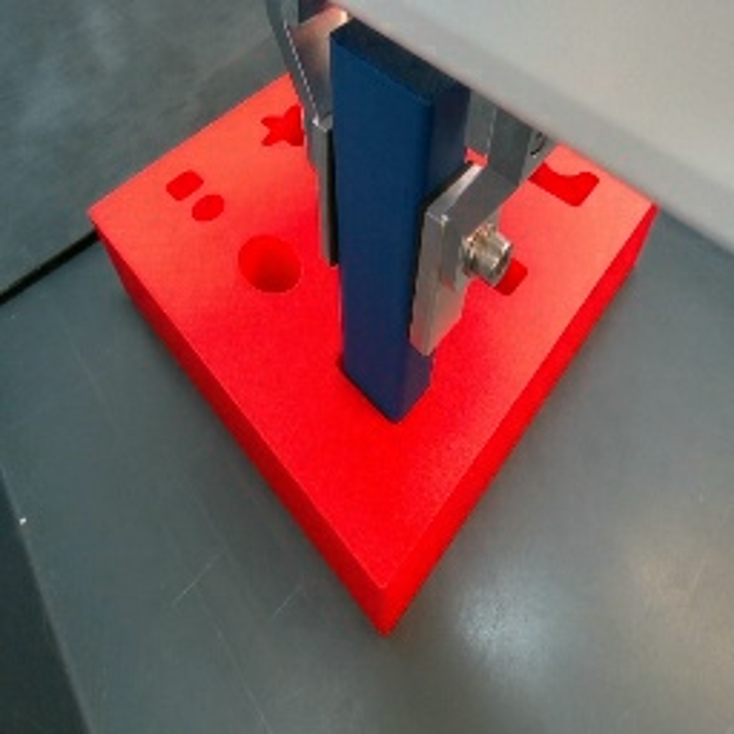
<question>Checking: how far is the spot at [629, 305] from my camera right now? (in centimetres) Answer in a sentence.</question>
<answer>It's 25.7 cm away.</answer>
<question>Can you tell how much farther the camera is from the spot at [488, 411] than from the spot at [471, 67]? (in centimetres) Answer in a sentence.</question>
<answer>The spot at [488, 411] is farther by 10.1 cm.</answer>
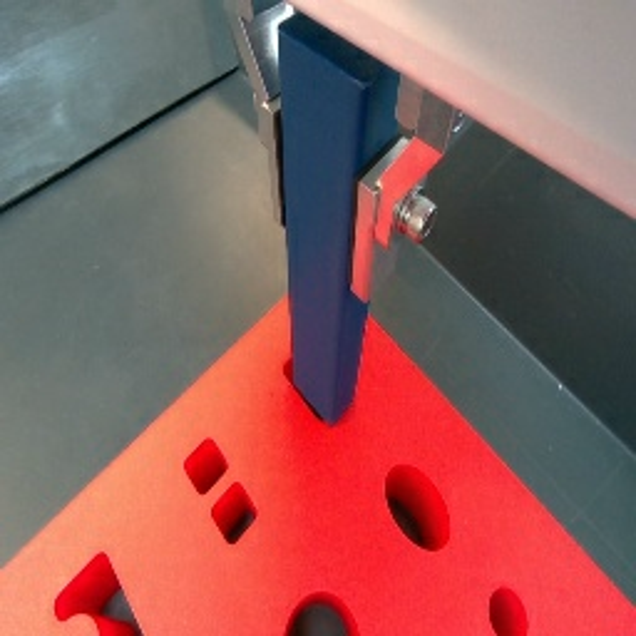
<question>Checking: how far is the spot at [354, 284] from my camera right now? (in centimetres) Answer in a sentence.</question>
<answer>It's 14.1 cm away.</answer>
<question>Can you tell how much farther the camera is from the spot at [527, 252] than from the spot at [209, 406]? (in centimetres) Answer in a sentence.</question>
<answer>The spot at [527, 252] is farther by 5.7 cm.</answer>
